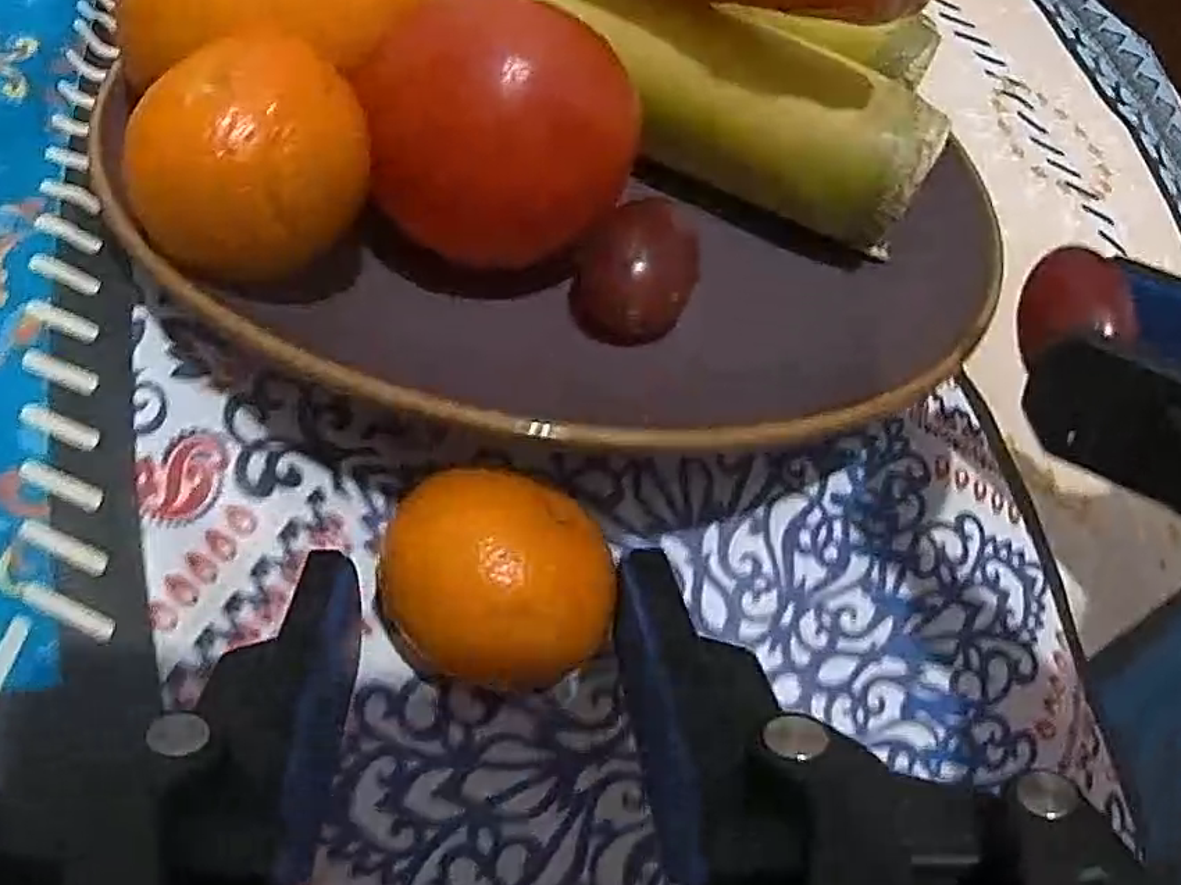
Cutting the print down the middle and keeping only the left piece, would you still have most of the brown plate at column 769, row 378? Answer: No
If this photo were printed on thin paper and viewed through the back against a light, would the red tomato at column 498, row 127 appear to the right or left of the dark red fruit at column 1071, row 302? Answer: Right
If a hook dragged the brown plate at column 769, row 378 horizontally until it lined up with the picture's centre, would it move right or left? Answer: Left
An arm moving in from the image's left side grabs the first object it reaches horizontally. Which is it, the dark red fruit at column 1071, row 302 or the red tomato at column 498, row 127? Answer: The red tomato
